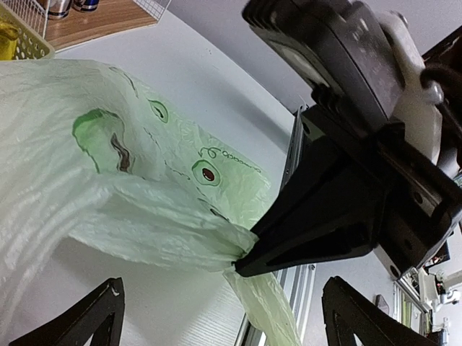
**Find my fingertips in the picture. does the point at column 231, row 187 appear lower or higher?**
Higher.

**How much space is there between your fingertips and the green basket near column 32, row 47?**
0.337 m.

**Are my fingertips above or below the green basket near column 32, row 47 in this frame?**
Below.

